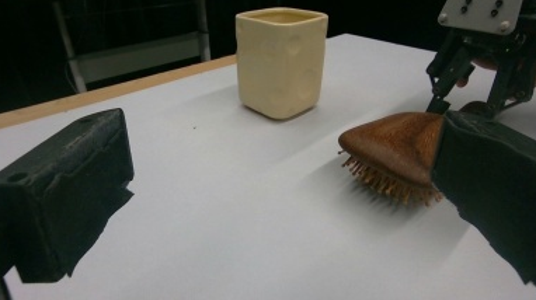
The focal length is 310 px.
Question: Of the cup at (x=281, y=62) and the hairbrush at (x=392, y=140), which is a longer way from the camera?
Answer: The cup.

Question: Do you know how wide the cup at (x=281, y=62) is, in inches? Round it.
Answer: Around 4 in across.

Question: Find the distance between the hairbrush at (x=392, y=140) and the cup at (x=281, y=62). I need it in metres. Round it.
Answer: It's about 0.13 m.

